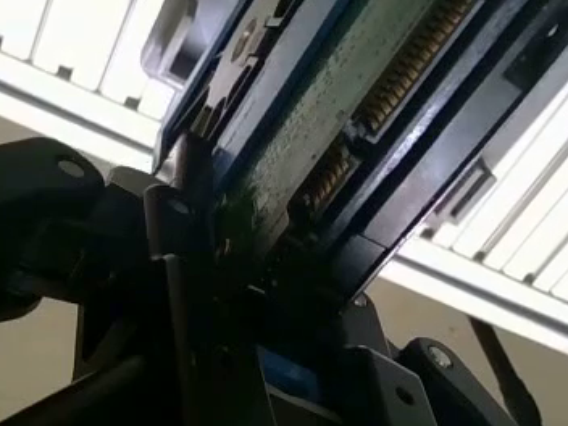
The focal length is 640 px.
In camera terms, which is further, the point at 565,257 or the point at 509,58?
the point at 565,257

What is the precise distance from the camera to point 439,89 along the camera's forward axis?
101 mm

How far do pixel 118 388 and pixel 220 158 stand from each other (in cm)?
6.8

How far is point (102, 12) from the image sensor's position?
0.329 m

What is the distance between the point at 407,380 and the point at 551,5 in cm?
5.9

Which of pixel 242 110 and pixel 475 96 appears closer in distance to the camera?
pixel 475 96

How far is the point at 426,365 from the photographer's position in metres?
0.117

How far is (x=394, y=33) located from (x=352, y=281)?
0.042m

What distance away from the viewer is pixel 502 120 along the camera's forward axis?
10.3 cm

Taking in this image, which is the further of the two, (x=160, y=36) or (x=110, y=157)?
(x=110, y=157)

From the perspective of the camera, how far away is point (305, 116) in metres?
0.117

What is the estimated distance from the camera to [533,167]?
388mm

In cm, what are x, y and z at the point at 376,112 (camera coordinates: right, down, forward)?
(1.5, -1.6, 10.5)

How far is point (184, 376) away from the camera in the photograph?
0.255 ft

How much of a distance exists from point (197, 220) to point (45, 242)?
30 millimetres

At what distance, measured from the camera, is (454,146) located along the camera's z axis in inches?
4.11

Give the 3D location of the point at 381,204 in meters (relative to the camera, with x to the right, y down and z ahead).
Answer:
(0.016, -0.001, 0.109)

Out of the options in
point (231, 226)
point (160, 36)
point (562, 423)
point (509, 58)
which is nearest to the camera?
point (509, 58)

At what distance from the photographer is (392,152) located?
0.343 ft

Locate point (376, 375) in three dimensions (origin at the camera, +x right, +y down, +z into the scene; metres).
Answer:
(0.014, 0.025, 0.100)

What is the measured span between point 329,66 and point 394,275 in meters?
0.321

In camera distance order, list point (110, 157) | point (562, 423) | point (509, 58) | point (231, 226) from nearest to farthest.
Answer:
point (509, 58) → point (231, 226) → point (110, 157) → point (562, 423)

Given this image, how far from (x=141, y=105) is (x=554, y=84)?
0.735ft
